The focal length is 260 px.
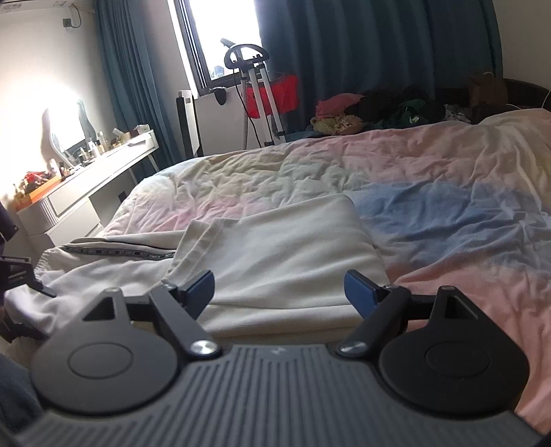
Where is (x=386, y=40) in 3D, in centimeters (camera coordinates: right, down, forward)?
(68.7, -113.3, 128.2)

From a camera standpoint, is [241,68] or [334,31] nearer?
[241,68]

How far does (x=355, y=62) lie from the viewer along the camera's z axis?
1.419 m

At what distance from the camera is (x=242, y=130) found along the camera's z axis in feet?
6.059

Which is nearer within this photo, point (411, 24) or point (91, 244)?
point (91, 244)

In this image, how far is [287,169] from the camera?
0.641 m

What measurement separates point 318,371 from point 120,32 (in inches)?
98.43

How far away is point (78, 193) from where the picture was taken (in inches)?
43.41

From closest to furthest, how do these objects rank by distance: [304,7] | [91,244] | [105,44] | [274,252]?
[274,252] < [91,244] < [304,7] < [105,44]

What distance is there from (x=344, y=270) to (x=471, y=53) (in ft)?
6.454

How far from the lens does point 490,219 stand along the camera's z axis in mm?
314

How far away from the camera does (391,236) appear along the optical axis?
0.344 metres

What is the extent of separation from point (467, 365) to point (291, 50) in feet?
5.805

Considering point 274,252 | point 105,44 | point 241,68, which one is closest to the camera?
point 274,252

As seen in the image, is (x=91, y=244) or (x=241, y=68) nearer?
(x=91, y=244)

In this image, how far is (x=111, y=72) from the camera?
5.284 ft

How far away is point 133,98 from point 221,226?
204.4 cm

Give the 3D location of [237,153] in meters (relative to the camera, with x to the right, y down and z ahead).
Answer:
(-0.139, -0.198, 0.813)

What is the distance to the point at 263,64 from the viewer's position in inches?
48.05

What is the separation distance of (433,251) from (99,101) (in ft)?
8.112

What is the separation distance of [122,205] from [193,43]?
5.371ft

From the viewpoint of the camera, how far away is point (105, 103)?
172.9 cm

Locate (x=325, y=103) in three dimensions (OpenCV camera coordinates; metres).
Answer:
(0.267, -0.661, 1.406)
